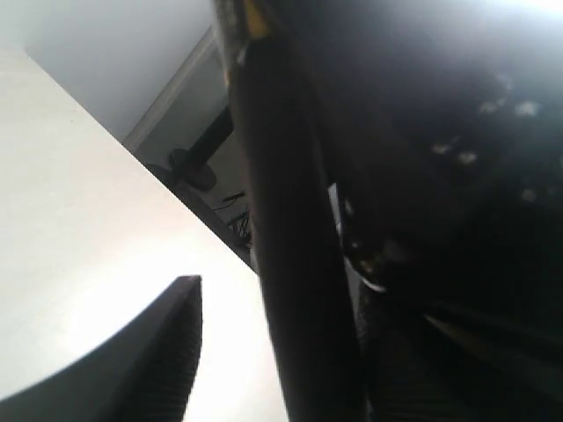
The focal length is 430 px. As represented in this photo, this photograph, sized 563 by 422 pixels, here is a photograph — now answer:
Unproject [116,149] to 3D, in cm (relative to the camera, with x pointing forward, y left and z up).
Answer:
(64.3, 24.2, 6.1)

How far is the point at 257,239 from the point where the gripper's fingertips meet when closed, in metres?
0.03

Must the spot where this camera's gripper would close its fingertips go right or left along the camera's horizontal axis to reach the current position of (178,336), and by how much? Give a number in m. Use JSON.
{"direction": "left", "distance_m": 0.023}

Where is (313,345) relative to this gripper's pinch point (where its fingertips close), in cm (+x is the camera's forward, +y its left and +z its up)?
(-2.3, -0.6, -0.2)

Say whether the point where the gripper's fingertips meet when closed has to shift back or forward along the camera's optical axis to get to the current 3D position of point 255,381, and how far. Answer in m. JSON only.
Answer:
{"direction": "forward", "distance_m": 0.377}

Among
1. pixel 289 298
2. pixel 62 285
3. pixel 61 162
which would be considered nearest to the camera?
pixel 289 298

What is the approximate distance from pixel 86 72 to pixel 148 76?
227 millimetres

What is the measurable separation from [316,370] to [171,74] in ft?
3.85

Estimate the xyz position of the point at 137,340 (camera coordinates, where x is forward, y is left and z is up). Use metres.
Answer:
(0.081, 0.027, -0.028)

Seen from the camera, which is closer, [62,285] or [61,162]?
[62,285]

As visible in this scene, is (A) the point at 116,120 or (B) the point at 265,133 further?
(A) the point at 116,120

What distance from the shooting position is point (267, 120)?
9.0cm

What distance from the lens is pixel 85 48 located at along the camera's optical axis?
0.81 metres

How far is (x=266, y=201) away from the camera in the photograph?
93 millimetres

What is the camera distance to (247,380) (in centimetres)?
49.0

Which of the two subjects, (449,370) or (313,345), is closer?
(449,370)

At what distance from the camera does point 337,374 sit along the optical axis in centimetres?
9.8

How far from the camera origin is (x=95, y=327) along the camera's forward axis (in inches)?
15.71

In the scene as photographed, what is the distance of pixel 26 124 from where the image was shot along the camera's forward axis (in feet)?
1.78

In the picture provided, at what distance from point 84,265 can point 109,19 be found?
545 millimetres

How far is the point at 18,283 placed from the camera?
37.8 cm

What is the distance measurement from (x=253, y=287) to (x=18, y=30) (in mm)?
520

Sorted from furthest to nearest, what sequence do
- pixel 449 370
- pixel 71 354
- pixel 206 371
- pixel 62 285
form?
pixel 206 371, pixel 62 285, pixel 71 354, pixel 449 370

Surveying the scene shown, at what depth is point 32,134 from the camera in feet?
1.75

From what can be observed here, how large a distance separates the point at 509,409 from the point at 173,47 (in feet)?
3.73

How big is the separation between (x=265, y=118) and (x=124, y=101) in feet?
3.51

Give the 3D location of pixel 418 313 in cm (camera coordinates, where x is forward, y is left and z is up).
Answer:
(9.6, -3.0, -2.7)
